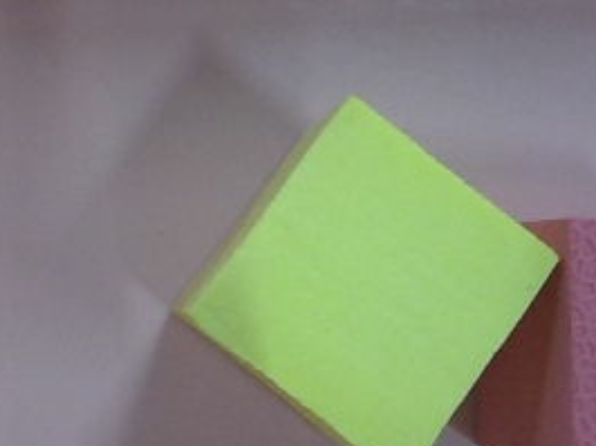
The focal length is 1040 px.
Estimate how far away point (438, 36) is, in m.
0.309
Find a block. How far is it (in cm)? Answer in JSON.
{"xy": [368, 281], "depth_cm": 23.5}
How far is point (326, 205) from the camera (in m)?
0.237
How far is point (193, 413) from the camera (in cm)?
28.3
